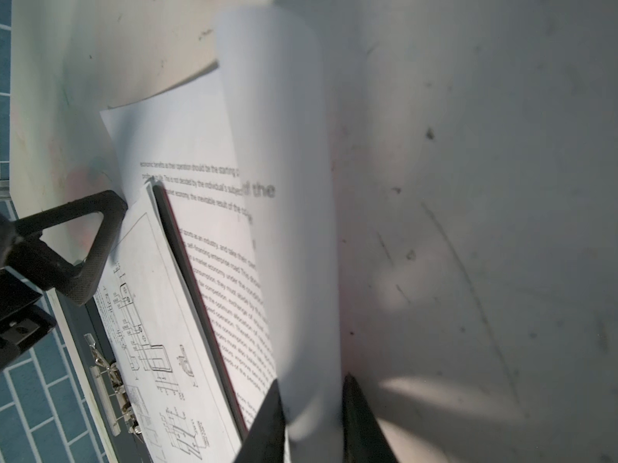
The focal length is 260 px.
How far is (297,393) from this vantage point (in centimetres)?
8.0

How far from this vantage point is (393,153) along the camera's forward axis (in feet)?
0.228

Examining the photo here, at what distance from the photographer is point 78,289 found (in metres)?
0.165

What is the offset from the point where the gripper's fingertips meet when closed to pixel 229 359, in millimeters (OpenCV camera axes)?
(-44, 13, 50)

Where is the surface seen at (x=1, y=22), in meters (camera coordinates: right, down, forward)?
(-0.331, -0.210, 0.292)

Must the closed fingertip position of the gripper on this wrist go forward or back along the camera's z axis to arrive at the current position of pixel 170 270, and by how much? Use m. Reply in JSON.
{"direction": "forward", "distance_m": 0.066}

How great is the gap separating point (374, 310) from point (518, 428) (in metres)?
0.044

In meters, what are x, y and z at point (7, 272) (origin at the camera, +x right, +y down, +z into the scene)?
(-0.179, 0.023, 0.154)

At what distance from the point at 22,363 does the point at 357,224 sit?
2.616 ft

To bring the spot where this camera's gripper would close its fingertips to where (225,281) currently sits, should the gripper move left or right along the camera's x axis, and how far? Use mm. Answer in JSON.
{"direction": "left", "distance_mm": 41}

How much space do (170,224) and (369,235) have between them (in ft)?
0.395

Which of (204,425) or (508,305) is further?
(204,425)

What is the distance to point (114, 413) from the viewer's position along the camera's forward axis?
0.320 meters

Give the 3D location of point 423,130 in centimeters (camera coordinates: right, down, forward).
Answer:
(2.8, -2.3, 6.4)

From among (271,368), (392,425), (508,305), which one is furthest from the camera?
(271,368)

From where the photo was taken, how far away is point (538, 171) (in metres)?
0.053

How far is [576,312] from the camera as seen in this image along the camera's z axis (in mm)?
53

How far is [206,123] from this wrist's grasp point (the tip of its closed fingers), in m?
0.107

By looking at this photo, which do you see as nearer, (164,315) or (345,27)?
(345,27)

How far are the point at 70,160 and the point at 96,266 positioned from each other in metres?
0.137

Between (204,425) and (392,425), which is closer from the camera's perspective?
(392,425)

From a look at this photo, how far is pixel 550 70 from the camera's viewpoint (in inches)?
1.96

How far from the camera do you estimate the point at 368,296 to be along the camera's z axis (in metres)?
0.082

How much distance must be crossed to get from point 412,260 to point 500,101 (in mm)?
39

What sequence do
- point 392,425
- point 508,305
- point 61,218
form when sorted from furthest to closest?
point 61,218
point 392,425
point 508,305

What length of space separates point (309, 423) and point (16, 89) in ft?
1.486

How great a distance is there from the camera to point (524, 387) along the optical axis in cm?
6.1
